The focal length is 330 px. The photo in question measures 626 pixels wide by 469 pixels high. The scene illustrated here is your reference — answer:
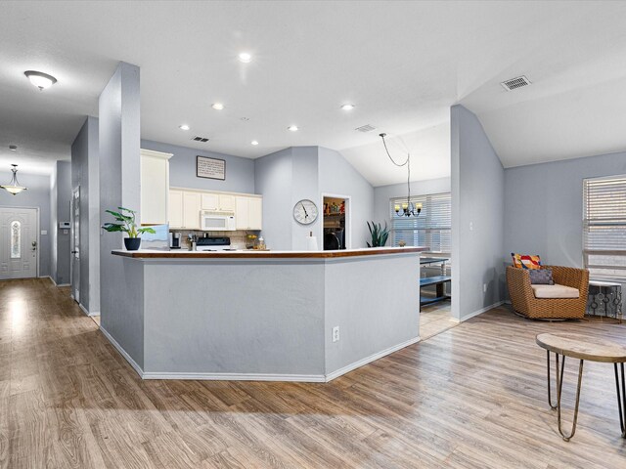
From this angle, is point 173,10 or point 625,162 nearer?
point 173,10

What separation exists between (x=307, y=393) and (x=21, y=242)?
32.5ft

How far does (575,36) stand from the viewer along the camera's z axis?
2.86 metres

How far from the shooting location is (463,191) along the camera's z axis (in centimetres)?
453

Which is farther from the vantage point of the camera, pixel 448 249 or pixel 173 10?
pixel 448 249

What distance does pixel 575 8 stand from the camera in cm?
249

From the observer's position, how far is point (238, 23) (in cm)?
264

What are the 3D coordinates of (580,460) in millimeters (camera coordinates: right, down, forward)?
(1370, 1160, 1713)

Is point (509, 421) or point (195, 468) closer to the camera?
point (195, 468)

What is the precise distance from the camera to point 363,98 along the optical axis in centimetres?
417

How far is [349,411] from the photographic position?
218cm

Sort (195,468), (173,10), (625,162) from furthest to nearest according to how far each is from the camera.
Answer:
1. (625,162)
2. (173,10)
3. (195,468)

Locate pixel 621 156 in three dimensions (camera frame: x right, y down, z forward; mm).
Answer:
(4304, -1084, 4664)

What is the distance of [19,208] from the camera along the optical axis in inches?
342

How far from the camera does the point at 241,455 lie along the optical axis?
1754 mm

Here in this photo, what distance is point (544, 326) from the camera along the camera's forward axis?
4250mm

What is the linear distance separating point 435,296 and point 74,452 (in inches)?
227

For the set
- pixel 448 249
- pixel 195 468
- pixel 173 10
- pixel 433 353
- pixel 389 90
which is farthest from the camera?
pixel 448 249

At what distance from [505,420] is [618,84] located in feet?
13.2

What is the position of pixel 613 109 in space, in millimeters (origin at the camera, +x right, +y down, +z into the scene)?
(3703, -1535, 4117)

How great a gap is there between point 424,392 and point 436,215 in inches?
190

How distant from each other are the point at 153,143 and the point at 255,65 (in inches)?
135

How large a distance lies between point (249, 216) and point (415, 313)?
4.19 m
